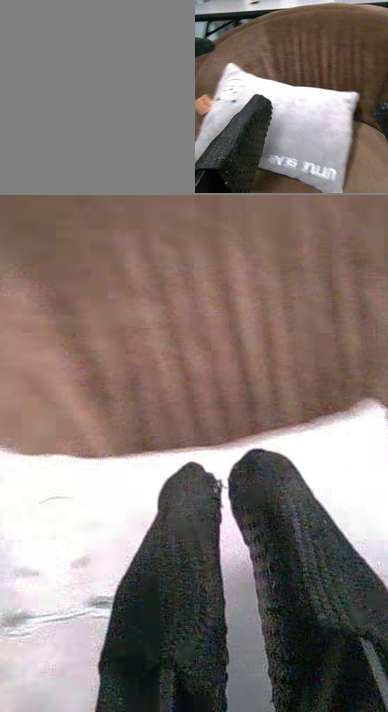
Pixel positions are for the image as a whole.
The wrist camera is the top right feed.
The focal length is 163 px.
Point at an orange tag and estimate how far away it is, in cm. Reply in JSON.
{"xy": [201, 104], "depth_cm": 48.0}
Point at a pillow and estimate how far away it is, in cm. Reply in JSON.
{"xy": [295, 132], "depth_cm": 37.8}
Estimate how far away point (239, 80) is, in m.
0.465
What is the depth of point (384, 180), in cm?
41.4
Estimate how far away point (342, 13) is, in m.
0.523
